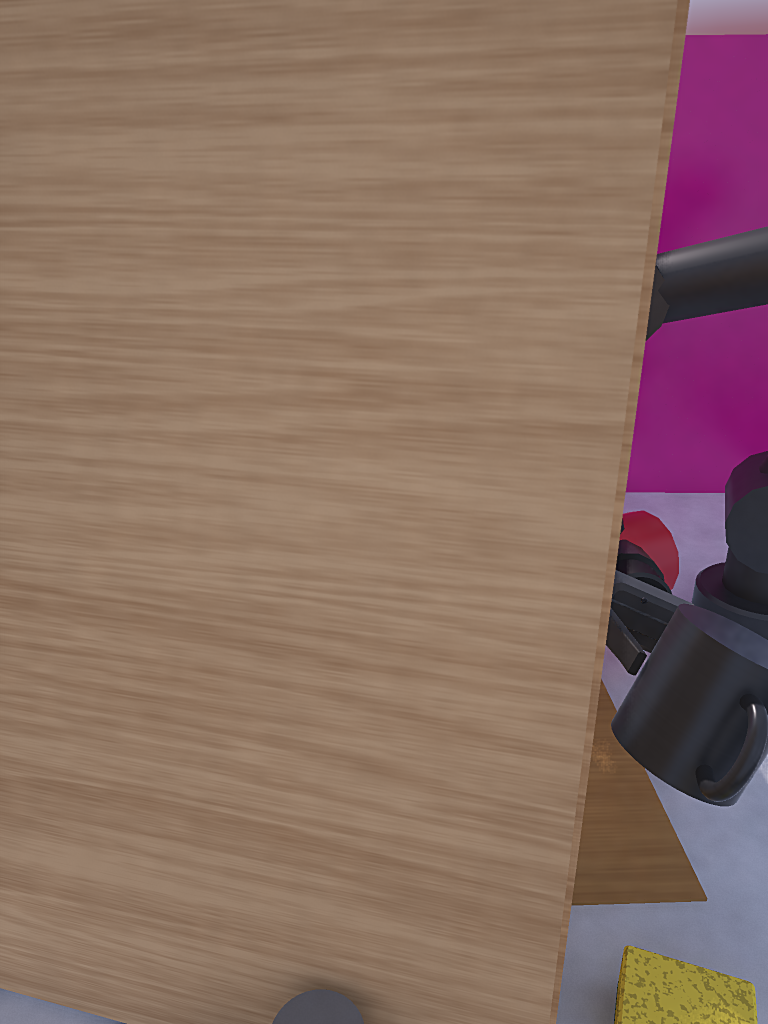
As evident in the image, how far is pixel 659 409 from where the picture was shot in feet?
3.62

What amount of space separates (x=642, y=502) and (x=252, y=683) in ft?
3.02

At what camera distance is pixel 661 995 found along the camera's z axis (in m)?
0.42

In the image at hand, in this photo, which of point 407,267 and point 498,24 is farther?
point 407,267

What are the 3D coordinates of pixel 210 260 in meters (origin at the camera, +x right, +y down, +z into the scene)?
(-0.055, -0.080, 0.246)

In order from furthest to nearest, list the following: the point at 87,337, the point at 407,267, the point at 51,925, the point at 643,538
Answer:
the point at 643,538, the point at 51,925, the point at 87,337, the point at 407,267

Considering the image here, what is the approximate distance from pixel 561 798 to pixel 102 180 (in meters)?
0.27

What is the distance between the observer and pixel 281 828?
1.119ft

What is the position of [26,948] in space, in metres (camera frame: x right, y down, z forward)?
(-0.200, 0.244, 0.431)

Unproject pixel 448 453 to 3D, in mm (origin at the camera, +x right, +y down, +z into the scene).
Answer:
(21, -19, 252)

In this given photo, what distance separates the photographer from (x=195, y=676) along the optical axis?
0.32 metres

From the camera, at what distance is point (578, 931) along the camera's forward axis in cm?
49.0

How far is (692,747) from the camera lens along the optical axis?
446 mm

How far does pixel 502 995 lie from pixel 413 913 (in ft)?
0.19

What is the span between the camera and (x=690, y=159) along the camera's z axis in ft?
3.19

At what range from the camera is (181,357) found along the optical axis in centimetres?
26.2

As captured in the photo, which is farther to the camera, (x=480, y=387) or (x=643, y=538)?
(x=643, y=538)

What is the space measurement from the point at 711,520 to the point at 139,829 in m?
0.91

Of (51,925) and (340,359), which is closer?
(340,359)

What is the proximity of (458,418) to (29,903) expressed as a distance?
1.188 ft

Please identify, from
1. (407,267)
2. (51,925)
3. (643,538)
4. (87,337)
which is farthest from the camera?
(643,538)

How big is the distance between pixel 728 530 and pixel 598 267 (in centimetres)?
61.5

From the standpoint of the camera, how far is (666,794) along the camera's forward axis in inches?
23.48
